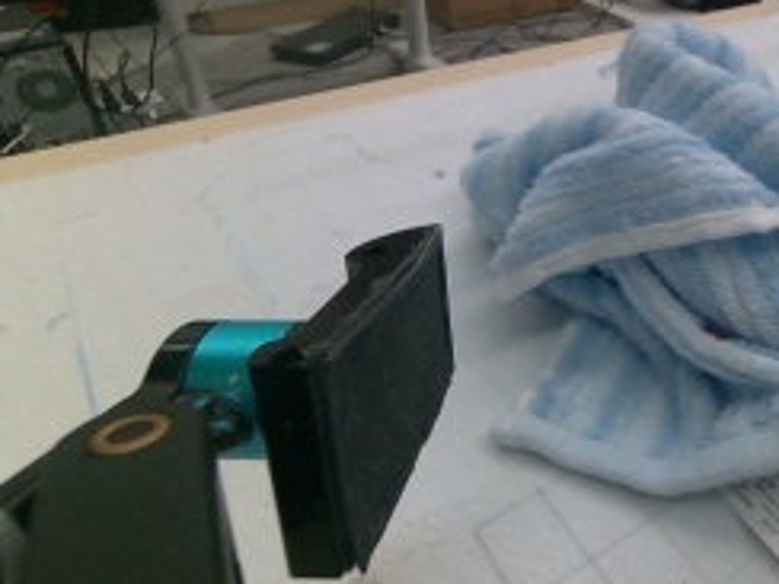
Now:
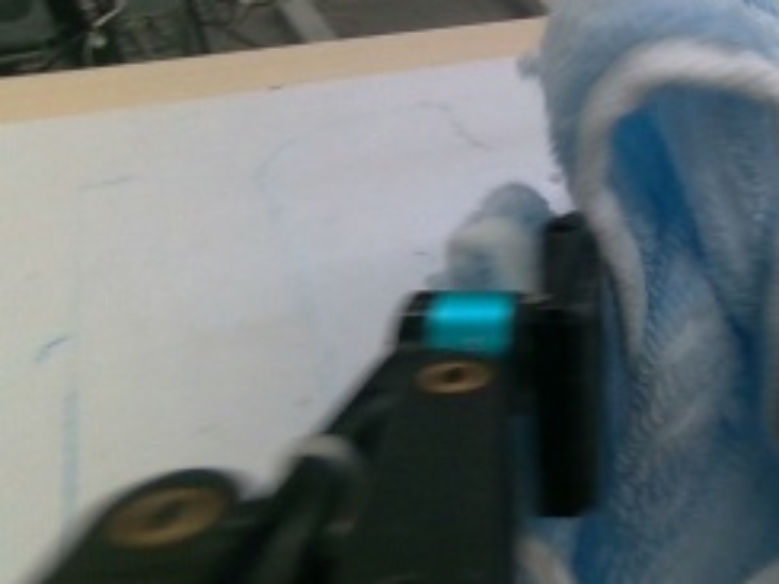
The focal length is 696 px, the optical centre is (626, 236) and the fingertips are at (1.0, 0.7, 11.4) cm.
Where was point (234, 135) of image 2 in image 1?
[176, 178]
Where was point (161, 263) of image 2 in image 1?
[132, 262]
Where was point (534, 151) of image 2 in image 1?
[420, 158]
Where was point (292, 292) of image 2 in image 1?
[238, 267]
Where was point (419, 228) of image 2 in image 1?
[335, 217]
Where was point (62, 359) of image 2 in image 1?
[66, 326]
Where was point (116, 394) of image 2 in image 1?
[113, 341]
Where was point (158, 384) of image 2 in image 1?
[144, 332]
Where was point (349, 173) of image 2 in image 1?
[275, 191]
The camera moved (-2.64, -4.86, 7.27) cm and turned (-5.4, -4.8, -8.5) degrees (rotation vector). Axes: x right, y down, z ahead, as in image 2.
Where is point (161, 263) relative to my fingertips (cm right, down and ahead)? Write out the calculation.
In image 1: (132, 262)
Lens distortion: small
Corrected for the turn = (132, 262) rotated by (5.4, 4.8, 8.5) degrees = (219, 131)
Parallax in y = 131 - 263 = -132 px
Pixels from centre = 131 - 236 = -105 px
Depth = (focal length × move down - pixels from centre × move ahead) / parallax = (696 × (-4.86) - (-105) × 7.27) / (-132) = (-3382.56 - (-763.35)) / (-132) = -2619.21 / (-132) = 19.8 cm
Right of the camera ≈ -13.4 cm
Down from the camera ≈ 0.8 cm
Offset = (right, down, depth) - fingertips = (-13.4, 0.8, 19.8) - (1.0, 0.7, 11.4) = (-14.4, 0.1, 8.4) cm
Would closing now pinch that exact spot? no
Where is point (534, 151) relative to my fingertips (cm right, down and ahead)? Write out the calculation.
In image 1: (420, 158)
Lens distortion: small
Corrected for the turn = (420, 158) rotated by (5.4, 4.8, 8.5) degrees = (497, 68)
Parallax in y = 68 - 151 = -83 px
Pixels from centre = 68 - 236 = -168 px
Depth = (focal length × move down - pixels from centre × move ahead) / parallax = (696 × (-4.86) - (-168) × 7.27) / (-83) = (-3382.56 - (-1221.36)) / (-83) = -2161.2 / (-83) = 26.0 cm
Right of the camera = (x - centre x) × depth / focal length = (534 - 626) × 26.0 / 696 = -3.4 cm
Down from the camera = (y - centre y) × depth / focal length = (151 - 236) × 26.0 / 696 = -3.2 cm
Offset = (right, down, depth) - fingertips = (-3.4, -3.2, 26.0) - (1.0, 0.7, 11.4) = (-4.4, -3.9, 14.6) cm
Would closing now pinch that exact spot? no
